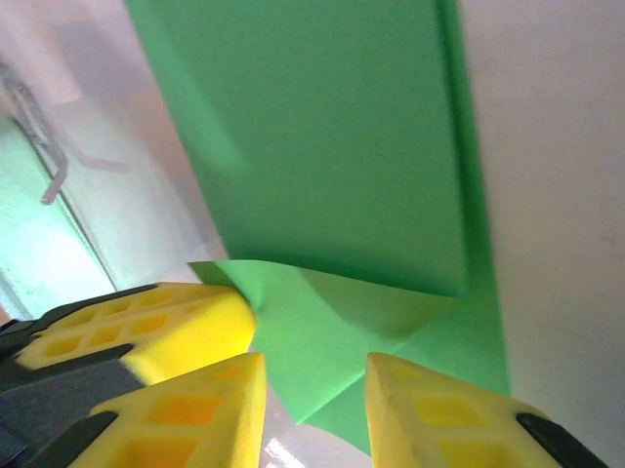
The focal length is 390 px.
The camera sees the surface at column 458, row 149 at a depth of 6.3 cm.
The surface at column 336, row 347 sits 11.2 cm from the camera.
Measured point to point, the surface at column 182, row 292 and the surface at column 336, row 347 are 5.6 cm apart.
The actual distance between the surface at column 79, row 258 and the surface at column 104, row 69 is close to 30.4 cm.
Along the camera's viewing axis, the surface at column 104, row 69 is 15.3 cm out.
